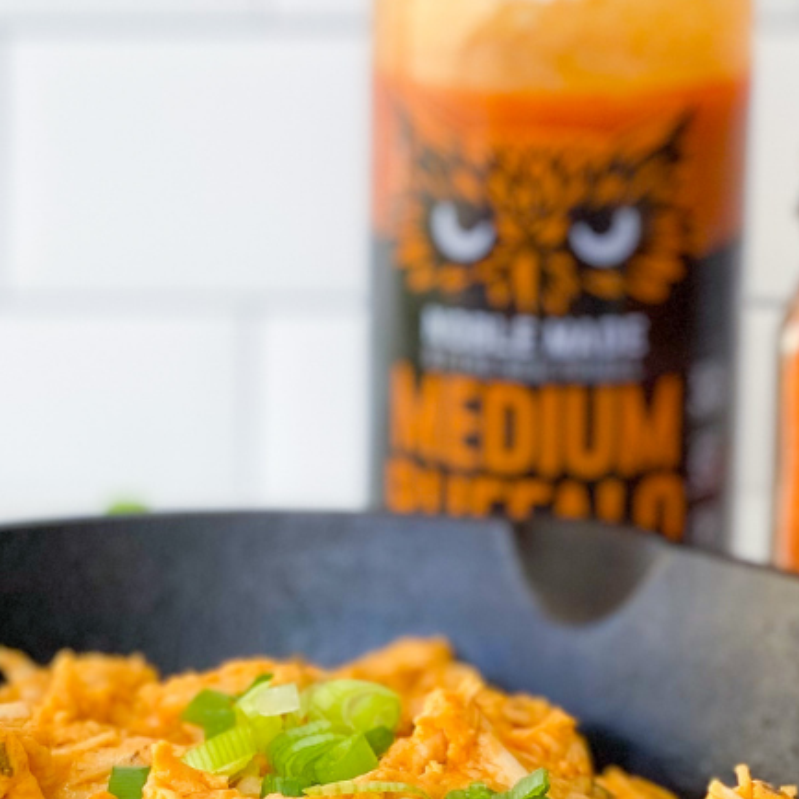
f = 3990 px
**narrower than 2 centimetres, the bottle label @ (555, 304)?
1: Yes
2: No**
2: No

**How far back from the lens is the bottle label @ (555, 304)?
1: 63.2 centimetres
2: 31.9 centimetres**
1: 63.2 centimetres

